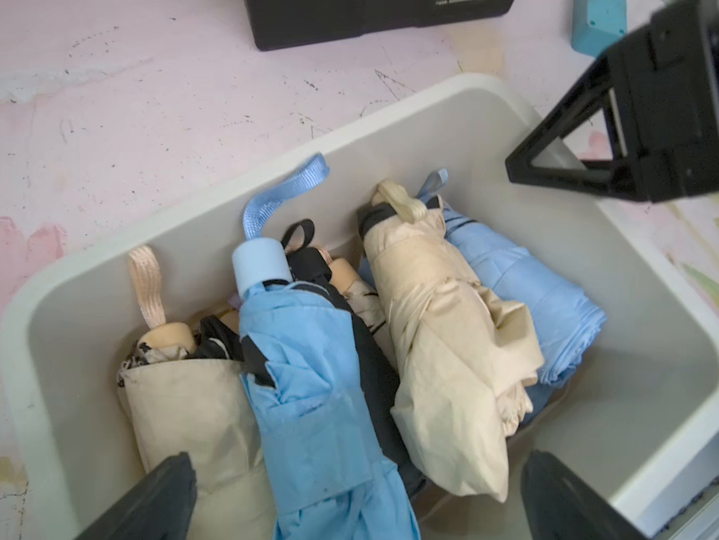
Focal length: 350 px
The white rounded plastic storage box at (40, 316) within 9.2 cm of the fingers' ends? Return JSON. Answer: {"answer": false}
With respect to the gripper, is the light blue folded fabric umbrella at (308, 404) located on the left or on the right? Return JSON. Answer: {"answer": "left"}
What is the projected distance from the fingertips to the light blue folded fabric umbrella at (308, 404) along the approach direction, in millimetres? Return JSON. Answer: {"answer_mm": 49}
